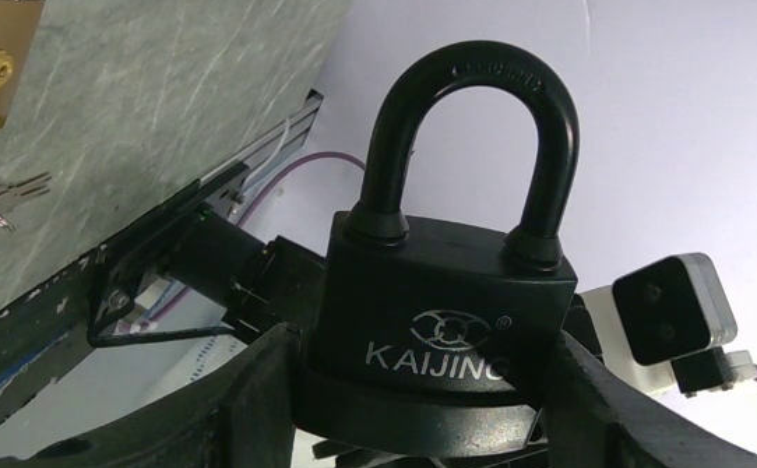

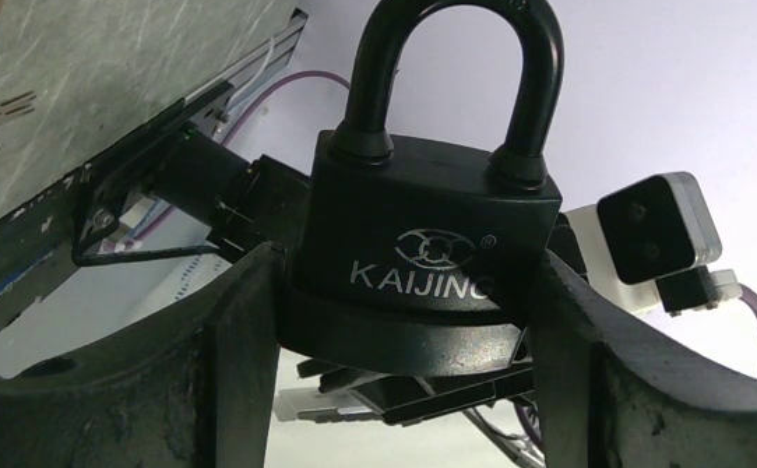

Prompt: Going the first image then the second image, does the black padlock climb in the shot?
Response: yes

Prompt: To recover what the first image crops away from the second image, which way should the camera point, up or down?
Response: down

